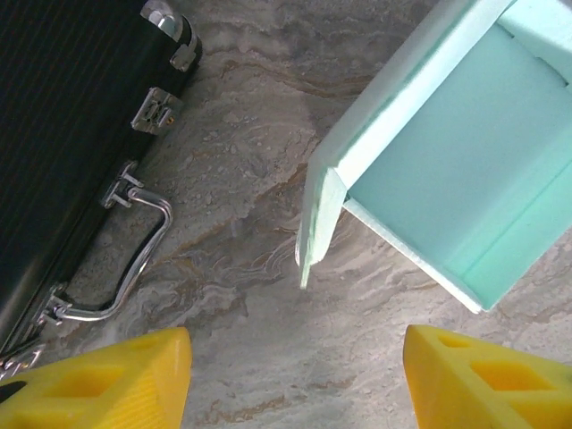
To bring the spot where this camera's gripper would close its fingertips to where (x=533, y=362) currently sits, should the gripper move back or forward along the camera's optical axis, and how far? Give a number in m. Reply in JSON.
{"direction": "back", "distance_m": 0.024}

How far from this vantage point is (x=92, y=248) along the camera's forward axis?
0.253 m

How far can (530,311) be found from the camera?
0.237 m

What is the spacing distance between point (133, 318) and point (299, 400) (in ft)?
0.448

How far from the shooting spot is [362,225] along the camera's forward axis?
23.9 cm

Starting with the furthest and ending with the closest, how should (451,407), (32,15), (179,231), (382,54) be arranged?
(179,231)
(382,54)
(32,15)
(451,407)

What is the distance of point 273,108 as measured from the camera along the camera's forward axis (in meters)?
0.234

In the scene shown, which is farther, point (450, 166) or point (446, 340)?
point (450, 166)

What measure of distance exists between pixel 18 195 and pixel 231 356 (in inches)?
6.64

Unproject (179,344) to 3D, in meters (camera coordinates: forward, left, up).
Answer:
(0.086, 0.027, -0.032)

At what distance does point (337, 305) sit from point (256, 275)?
60 millimetres

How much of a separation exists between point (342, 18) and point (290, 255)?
16.0 centimetres

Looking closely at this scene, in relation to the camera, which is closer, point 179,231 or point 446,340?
point 446,340

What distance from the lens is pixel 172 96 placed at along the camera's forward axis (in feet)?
0.678

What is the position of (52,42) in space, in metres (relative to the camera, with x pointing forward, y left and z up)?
(0.174, 0.119, 0.087)

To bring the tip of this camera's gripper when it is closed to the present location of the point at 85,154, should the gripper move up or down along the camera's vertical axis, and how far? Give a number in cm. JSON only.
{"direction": "up", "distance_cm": 6.7}

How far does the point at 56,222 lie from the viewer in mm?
191

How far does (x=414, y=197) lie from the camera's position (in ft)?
0.762

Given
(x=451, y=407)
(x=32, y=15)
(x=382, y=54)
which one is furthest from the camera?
(x=382, y=54)

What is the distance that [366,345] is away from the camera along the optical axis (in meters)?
0.248

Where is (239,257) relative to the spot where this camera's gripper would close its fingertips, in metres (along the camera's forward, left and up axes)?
(0.154, 0.037, 0.005)

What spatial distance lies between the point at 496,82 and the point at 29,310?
325 millimetres

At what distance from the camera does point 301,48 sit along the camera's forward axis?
22.9 centimetres

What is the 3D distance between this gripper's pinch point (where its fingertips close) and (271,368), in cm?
18.0

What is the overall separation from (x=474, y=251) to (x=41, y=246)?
26.5 cm

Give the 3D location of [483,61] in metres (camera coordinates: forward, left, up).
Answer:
(0.221, -0.123, 0.098)

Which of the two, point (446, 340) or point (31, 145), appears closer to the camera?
point (446, 340)
